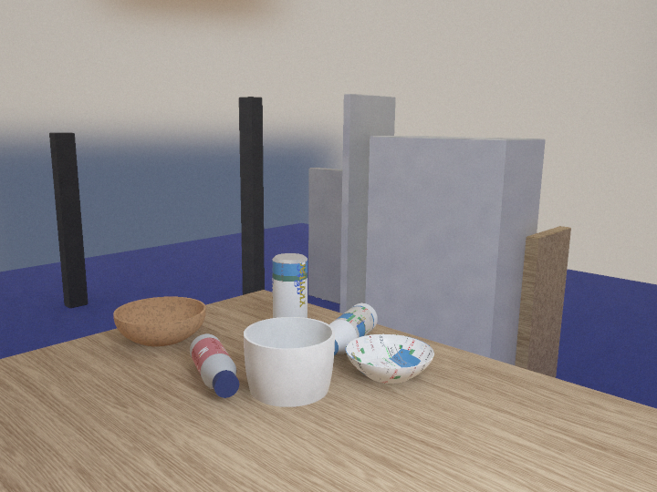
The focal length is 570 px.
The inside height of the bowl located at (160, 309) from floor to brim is 42 millimeters.
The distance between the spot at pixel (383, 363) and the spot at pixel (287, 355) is 184 millimeters.
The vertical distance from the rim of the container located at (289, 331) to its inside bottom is 67 millimeters.
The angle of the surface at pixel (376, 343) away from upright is 35 degrees.
